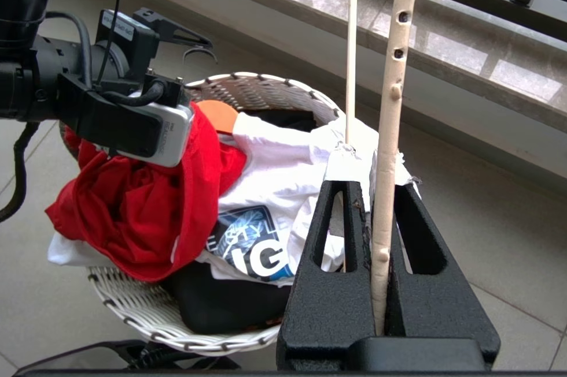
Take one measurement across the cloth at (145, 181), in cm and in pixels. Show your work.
True size ~ 17.0 cm
Opposite edges: (79, 148), (216, 218)
Size in the image = sqrt((216 - 79)**2 + (218 - 148)**2) = 154 px
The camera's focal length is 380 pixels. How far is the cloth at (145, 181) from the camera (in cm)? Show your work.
Depth = focal length * true size / size in the image = 380 * 17.0 / 154 = 41.9 cm
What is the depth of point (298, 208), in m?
0.438
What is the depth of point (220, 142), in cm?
47.7
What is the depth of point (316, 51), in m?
0.718
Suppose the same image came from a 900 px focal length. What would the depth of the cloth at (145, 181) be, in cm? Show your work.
Depth = focal length * true size / size in the image = 900 * 17.0 / 154 = 99.4 cm
